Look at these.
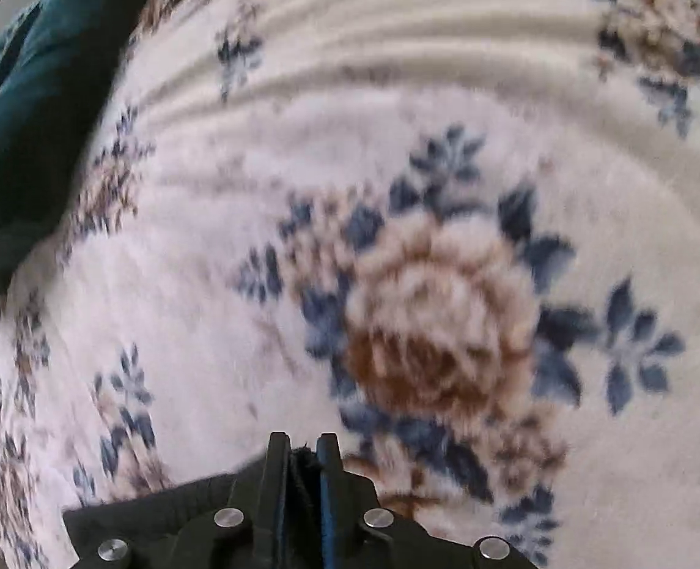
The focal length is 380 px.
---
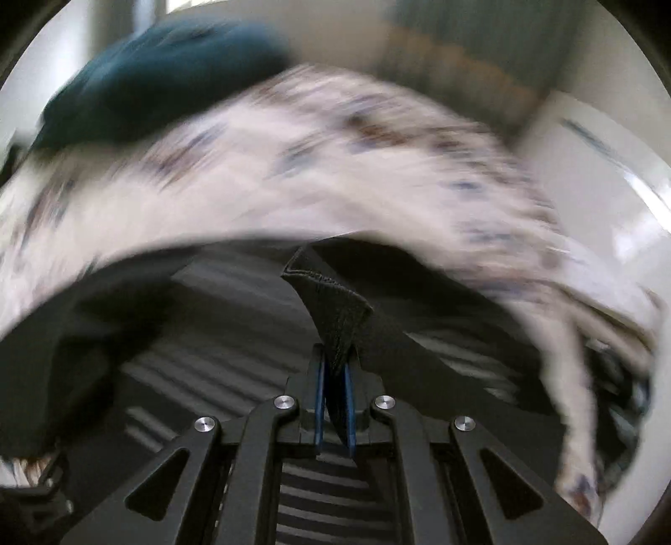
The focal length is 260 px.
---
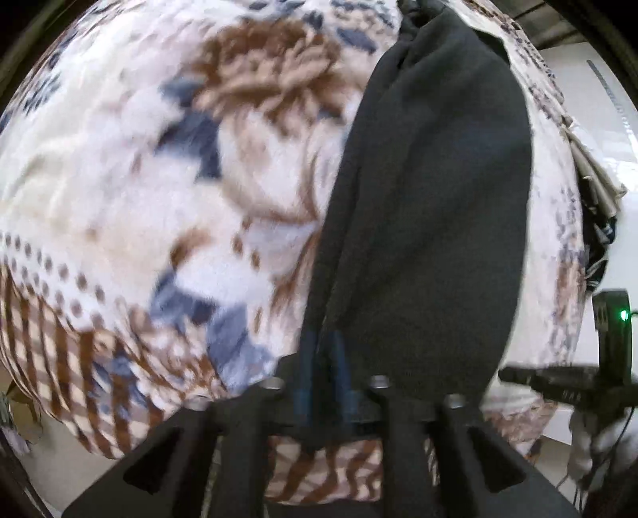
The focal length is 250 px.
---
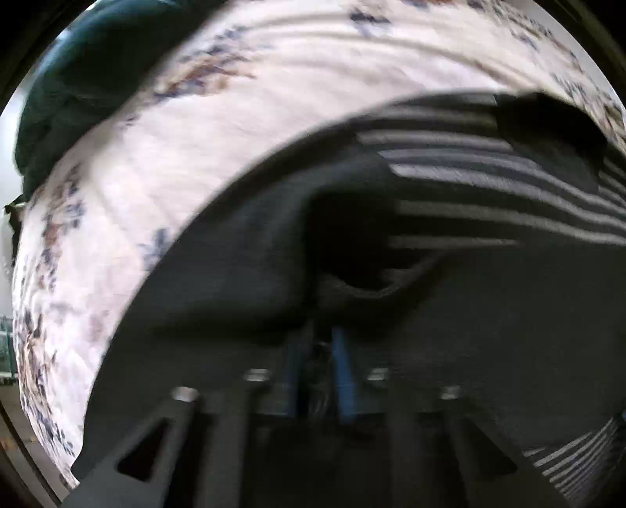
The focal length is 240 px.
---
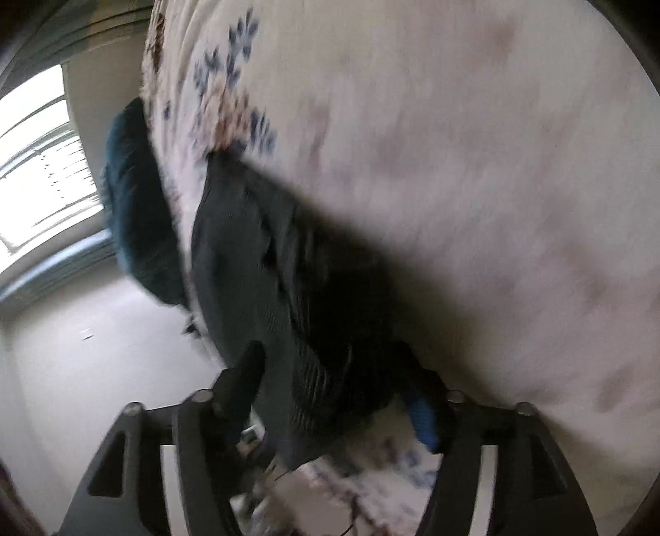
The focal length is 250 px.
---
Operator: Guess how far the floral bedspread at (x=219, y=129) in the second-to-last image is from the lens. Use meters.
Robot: About 0.143 m
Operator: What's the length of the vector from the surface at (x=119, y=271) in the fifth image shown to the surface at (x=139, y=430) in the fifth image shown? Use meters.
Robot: About 2.700 m
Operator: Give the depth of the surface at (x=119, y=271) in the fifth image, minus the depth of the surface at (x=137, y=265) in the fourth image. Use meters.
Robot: 1.700 m
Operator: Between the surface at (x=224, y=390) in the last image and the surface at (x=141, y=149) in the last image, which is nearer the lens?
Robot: The surface at (x=224, y=390) in the last image
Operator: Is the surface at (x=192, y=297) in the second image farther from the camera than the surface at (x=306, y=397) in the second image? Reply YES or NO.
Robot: YES
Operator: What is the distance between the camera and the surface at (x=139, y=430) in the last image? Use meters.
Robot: About 0.057 m
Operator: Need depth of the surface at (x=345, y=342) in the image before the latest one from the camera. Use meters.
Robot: About 0.101 m
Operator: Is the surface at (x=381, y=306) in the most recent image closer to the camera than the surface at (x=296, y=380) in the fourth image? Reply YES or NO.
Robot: NO
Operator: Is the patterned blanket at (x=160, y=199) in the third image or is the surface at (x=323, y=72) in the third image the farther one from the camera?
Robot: The surface at (x=323, y=72) in the third image
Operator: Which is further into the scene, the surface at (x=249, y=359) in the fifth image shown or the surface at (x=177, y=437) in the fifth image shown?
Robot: The surface at (x=249, y=359) in the fifth image shown
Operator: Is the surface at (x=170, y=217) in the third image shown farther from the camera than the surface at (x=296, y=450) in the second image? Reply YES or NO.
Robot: YES
